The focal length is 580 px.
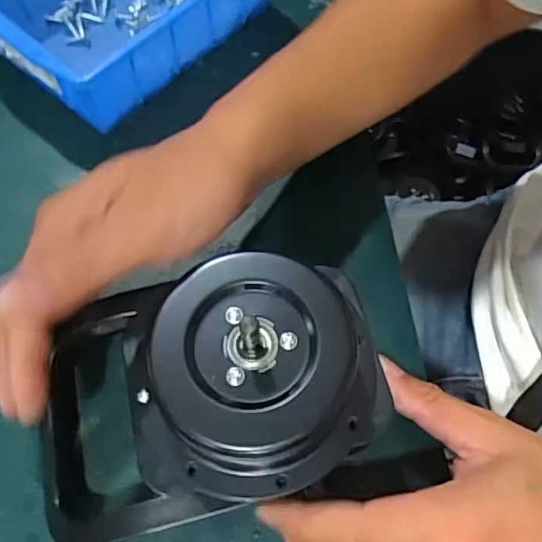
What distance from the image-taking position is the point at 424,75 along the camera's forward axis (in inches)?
14.55

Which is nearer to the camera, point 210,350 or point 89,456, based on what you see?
point 210,350

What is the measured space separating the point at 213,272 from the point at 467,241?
0.33 metres

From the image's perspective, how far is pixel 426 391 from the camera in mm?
285

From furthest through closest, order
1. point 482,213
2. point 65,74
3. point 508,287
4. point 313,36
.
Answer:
point 482,213 > point 508,287 > point 65,74 > point 313,36

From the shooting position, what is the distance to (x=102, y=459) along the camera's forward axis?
1.024 ft

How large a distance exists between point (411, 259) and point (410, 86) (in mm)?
195

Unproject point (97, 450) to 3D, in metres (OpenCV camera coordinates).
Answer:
(-0.091, 0.094, 0.314)

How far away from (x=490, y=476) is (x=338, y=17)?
25.5cm

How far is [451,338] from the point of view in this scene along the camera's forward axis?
50.8cm

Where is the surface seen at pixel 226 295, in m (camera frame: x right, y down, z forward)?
(-0.019, 0.010, 0.253)

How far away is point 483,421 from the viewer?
27.6 centimetres

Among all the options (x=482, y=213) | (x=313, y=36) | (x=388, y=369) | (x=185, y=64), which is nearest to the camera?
(x=388, y=369)

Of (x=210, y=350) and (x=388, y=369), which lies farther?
(x=388, y=369)

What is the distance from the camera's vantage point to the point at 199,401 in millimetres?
235

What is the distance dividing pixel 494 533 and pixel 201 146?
0.21 metres

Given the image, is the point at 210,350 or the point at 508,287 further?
the point at 508,287

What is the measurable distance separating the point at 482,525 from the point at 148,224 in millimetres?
182

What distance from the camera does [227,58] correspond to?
1.420ft

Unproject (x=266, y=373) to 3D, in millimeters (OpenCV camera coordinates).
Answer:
(-1, 42, 241)

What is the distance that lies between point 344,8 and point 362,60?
0.03m

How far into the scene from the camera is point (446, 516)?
23.8 centimetres

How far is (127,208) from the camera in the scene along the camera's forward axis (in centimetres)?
23.9
